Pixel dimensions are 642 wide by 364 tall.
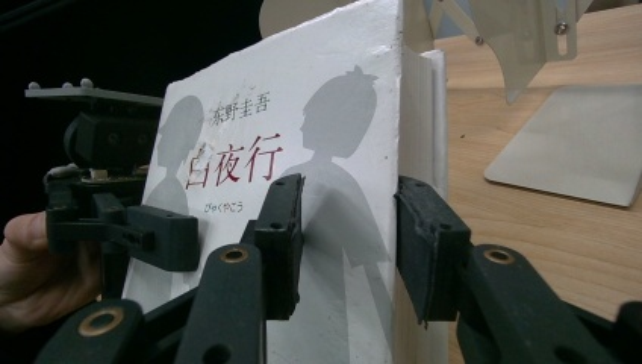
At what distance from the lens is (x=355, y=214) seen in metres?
0.095

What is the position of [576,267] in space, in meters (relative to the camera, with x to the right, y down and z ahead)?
(0.128, 0.043, 0.163)

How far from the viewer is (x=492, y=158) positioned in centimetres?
25.2

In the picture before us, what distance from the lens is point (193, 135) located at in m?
0.182

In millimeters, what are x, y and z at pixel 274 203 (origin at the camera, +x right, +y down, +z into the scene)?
(-12, 6, 84)

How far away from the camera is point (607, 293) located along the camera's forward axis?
149 millimetres

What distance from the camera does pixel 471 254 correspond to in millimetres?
70

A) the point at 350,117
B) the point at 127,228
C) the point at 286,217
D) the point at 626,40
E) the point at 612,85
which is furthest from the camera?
the point at 626,40

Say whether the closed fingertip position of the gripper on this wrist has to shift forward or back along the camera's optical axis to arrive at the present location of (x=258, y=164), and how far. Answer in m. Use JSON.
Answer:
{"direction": "forward", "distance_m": 0.027}

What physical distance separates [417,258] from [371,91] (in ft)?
0.175

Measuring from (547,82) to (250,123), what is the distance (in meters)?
0.288

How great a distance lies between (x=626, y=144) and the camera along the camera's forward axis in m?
0.203

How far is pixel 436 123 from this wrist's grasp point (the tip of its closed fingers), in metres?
0.052

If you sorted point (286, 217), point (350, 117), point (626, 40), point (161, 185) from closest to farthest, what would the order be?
point (286, 217)
point (350, 117)
point (161, 185)
point (626, 40)

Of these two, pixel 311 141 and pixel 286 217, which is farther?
pixel 311 141

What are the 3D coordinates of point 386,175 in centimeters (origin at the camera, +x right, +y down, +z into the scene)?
(1.9, -0.2, 9.2)

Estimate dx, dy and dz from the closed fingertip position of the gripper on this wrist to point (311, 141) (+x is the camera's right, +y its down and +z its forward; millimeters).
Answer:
(-12, -21, 6)

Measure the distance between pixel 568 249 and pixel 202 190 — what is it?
192 mm

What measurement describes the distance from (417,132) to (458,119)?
0.231m

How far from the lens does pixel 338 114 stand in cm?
11.2

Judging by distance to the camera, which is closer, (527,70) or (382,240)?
(382,240)

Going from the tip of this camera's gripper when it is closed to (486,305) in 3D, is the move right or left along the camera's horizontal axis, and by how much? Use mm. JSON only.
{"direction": "right", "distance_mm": 22}

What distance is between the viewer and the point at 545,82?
0.986 ft

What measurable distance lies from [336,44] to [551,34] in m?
0.223

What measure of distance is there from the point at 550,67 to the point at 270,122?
0.312 metres

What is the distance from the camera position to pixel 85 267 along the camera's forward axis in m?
0.217

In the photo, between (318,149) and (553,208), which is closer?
(318,149)
